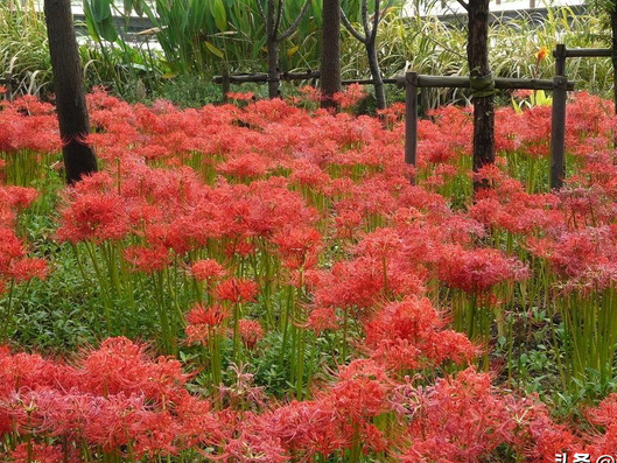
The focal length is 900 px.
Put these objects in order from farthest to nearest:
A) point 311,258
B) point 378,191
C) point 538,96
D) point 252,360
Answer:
point 538,96, point 378,191, point 252,360, point 311,258

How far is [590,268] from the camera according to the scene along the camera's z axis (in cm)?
354

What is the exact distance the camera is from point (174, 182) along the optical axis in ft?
15.8

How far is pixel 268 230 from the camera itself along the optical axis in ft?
13.4

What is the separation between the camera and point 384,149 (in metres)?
6.49

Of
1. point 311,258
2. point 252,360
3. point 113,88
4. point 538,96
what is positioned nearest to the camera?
point 311,258

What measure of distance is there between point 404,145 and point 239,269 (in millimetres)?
2570

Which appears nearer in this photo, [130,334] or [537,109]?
[130,334]

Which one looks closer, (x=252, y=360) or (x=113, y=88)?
(x=252, y=360)

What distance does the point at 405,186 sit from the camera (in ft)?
17.7

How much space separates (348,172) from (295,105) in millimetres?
4163

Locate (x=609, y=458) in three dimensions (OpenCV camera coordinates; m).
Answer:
(0.71, 0.54, 2.12)

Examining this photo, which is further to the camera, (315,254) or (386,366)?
(315,254)

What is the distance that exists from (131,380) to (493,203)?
2597mm

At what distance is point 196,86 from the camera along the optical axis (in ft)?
40.7

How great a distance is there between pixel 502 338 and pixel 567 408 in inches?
37.3

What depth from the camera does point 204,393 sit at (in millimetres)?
3695

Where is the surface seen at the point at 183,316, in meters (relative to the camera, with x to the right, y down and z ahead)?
(-0.61, 0.41, 4.35)

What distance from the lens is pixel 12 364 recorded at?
2436mm

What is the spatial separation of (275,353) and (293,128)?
311 cm

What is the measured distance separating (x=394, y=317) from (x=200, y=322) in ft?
2.77

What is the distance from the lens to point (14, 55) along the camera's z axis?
14080 millimetres

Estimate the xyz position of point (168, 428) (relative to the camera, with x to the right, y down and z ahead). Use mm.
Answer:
(-366, 516, 2344)
